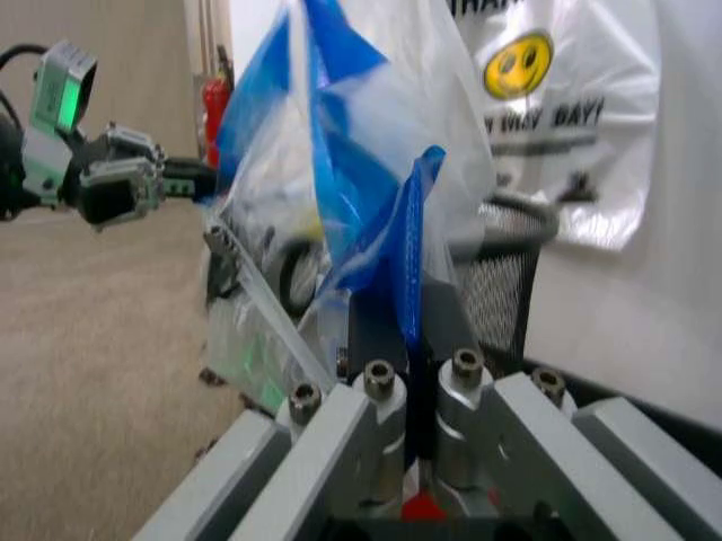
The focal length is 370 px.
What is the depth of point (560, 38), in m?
0.427
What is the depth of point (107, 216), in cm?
30.7
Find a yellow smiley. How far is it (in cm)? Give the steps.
Pixel: (517, 68)
Edge pixels: (505, 46), (535, 87)
Span in pixels = sqrt((535 - 505)^2 + (87 - 46)^2) = 51 px
Real span: about 6.9 cm
Distance from the camera = focal length * real span / span in pixels = 370 * 6.9 / 51 = 50.1 cm
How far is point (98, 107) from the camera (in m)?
1.790
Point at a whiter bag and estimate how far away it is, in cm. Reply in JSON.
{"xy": [570, 68], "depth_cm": 42.1}
